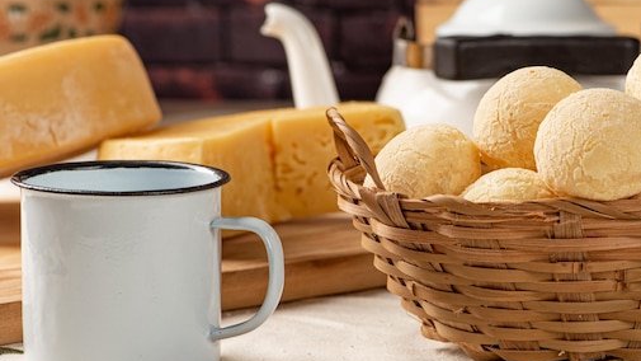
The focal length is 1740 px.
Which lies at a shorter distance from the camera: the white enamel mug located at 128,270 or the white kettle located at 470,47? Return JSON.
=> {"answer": "white enamel mug"}
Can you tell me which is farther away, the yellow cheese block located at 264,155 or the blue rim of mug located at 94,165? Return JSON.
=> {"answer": "yellow cheese block"}
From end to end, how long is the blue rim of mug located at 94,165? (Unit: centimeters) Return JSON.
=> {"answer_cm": 8.7}
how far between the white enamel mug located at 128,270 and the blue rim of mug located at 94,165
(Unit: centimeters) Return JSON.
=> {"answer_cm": 7.4}
